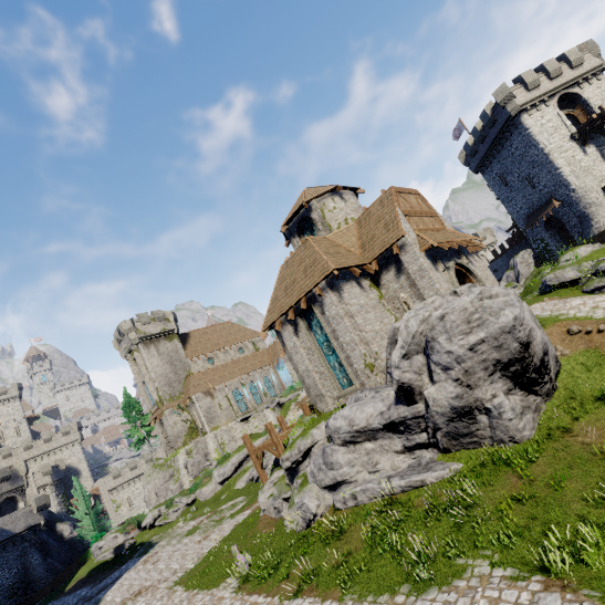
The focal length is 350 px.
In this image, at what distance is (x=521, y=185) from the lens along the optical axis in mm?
37719

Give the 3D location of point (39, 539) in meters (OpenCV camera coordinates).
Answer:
(-33.93, 30.66, 47.22)

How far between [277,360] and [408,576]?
5081cm

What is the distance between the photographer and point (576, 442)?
1012cm

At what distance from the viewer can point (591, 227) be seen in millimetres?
31643

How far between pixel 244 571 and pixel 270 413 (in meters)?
35.1

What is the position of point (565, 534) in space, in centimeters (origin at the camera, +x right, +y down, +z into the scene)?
(591, 522, 761)

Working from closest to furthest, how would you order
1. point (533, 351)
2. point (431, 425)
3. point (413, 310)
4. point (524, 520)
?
point (524, 520) → point (533, 351) → point (431, 425) → point (413, 310)

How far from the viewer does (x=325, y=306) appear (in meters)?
17.9

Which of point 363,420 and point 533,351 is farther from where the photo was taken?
point 363,420

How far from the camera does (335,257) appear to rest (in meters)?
18.5

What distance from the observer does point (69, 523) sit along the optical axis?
51.0 meters

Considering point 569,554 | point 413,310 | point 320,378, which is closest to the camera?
point 569,554

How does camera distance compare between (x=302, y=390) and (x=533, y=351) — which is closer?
(x=533, y=351)

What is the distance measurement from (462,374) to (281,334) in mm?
11368

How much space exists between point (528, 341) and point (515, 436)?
10.6 feet

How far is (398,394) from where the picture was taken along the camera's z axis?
43.0 feet

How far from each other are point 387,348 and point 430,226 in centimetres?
896

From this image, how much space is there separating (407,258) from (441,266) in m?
1.99

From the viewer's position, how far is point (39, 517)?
48217 mm

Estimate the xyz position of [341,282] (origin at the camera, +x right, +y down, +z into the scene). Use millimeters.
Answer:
(1942, -966, 17481)

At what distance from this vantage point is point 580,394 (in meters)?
11.5

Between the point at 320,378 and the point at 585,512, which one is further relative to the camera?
the point at 320,378
